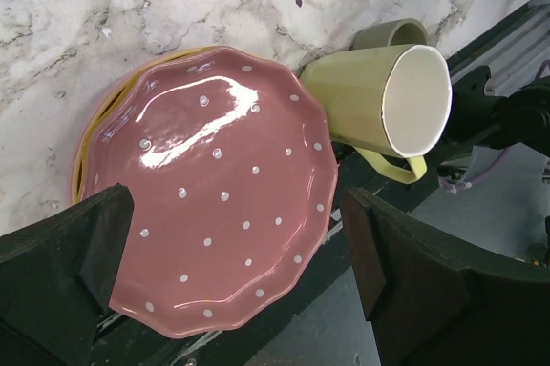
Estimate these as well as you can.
From the camera, how far is the pink dotted plate?
Options: 5.7 cm | 25.9 cm | 12.1 cm
25.9 cm
What would you say the width of the mug at (392, 108) is?
Options: 6.5 cm | 4.4 cm | 9.5 cm
9.5 cm
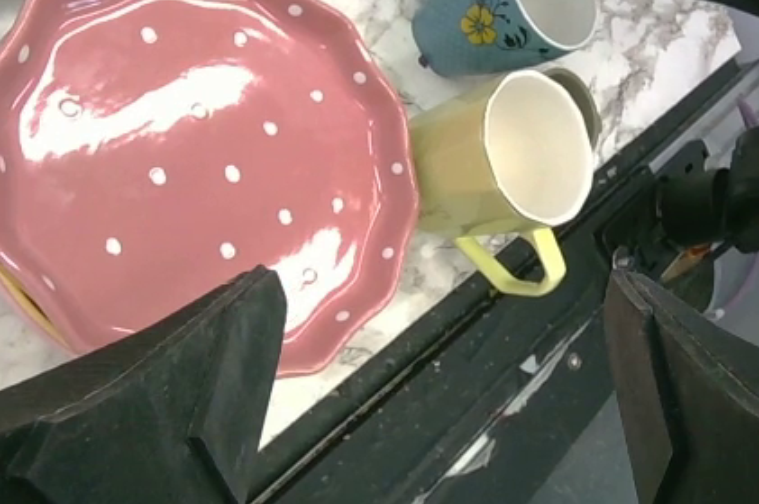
From the camera, how far is the pink dotted plate at (186, 123)?
Options: 16.1 cm | 31.0 cm
31.0 cm
